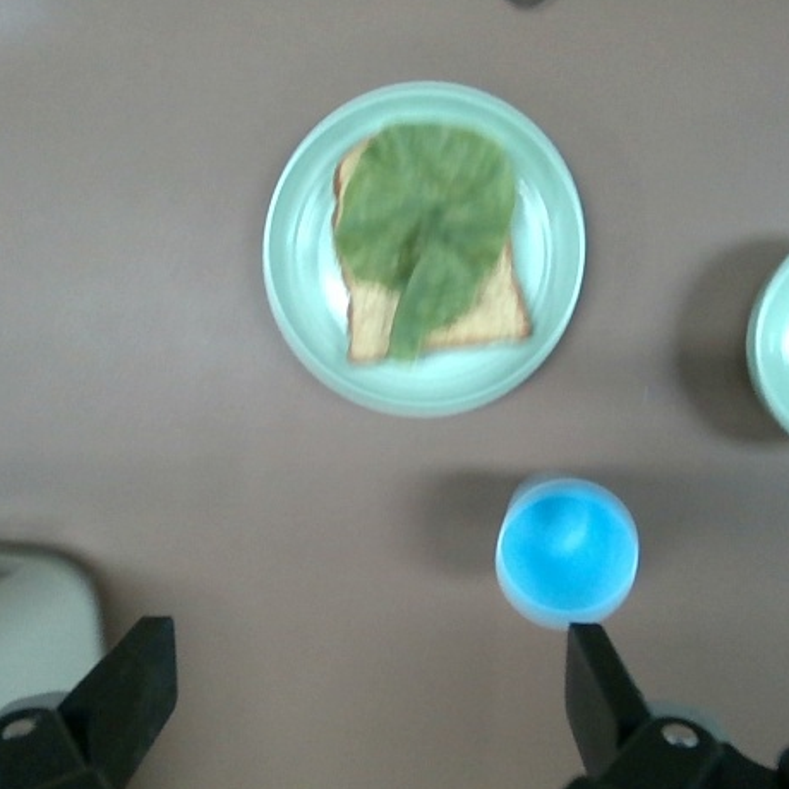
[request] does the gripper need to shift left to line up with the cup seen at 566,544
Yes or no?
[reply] no
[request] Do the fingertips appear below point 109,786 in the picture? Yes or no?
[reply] No.
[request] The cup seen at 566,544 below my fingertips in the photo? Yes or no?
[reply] No.
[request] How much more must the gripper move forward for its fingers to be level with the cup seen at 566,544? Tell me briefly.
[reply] Approx. 271 mm.
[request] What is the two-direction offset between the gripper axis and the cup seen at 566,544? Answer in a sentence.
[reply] Move the gripper 111 mm right and 52 mm down.
